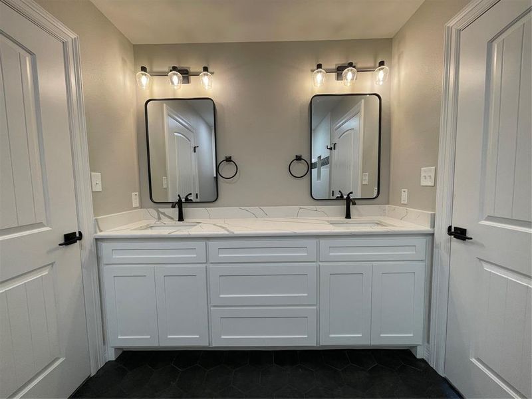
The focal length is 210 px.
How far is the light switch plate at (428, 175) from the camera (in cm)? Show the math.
Opposite edges: (428, 166), (428, 186)
Actual size: about 13.0 cm
Size in the image = 186 - 166 = 20 px
Distance from the camera = focal length * actual size / size in the image = 210 * 13.0 / 20 = 136.5 cm
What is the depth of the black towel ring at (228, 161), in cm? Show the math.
Opposite edges: (227, 156), (227, 179)
Actual size: about 21.0 cm
Size in the image = 179 - 156 = 23 px
Distance from the camera = focal length * actual size / size in the image = 210 * 21.0 / 23 = 191.7 cm
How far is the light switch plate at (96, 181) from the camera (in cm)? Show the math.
Opposite edges: (95, 172), (97, 192)
Actual size: about 13.2 cm
Size in the image = sqrt((97 - 95)^2 + (192 - 172)^2) = 20 px
Distance from the camera = focal length * actual size / size in the image = 210 * 13.2 / 20 = 138.6 cm
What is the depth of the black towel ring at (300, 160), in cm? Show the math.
Opposite edges: (298, 154), (298, 179)
Actual size: about 21.4 cm
Size in the image = 179 - 154 = 25 px
Distance from the camera = focal length * actual size / size in the image = 210 * 21.4 / 25 = 179.8 cm
